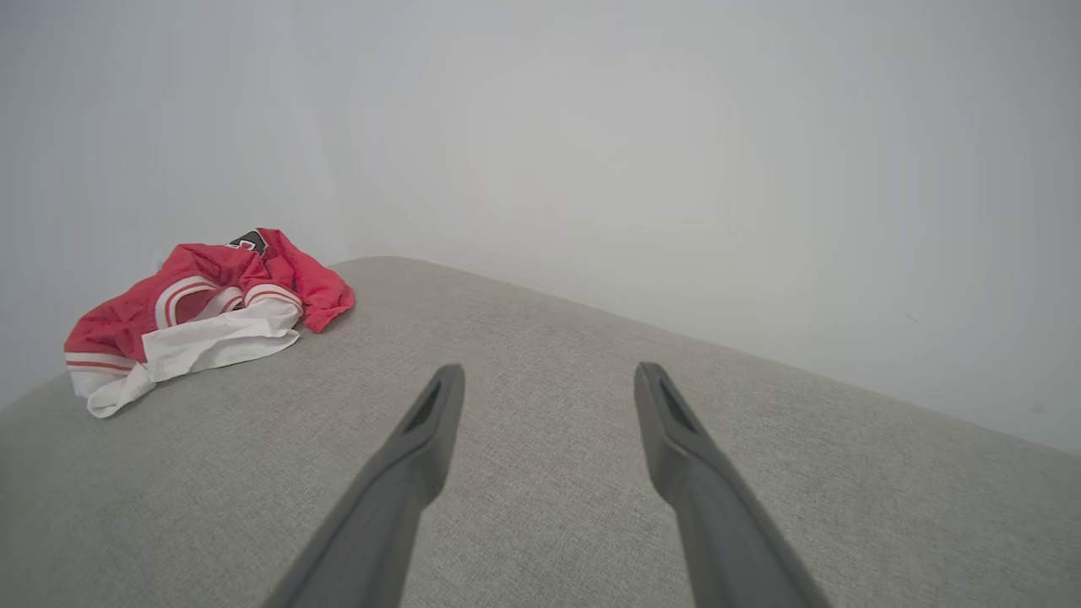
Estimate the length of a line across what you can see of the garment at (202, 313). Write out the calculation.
Real size ≈ 12.5 cm
Edge pixels: (177, 246), (223, 366)
Size in the image = √((223 - 177)² + (366 - 246)²) = 129 px
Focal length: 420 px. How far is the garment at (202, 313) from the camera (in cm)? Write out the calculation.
Distance = focal length · real size / size in the image = 420 · 12.5 / 129 = 40.7 cm
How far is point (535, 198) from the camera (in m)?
0.641
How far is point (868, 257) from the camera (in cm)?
45.4
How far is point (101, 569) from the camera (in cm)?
23.8
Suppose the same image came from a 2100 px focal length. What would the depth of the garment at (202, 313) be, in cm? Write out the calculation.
Distance = focal length · real size / size in the image = 2100 · 12.5 / 129 = 203.5 cm
